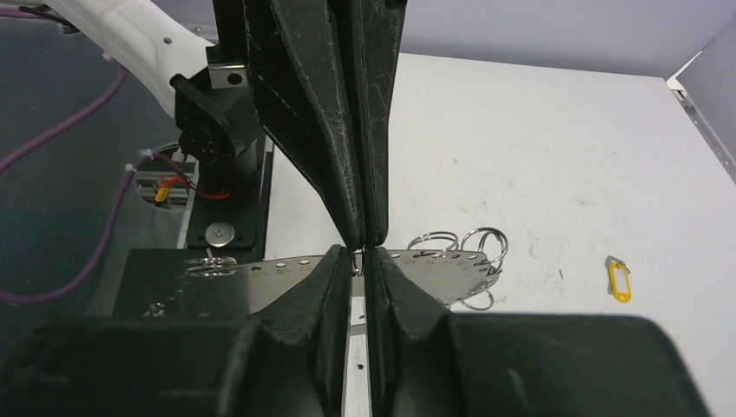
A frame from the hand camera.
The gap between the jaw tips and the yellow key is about 441 millimetres.
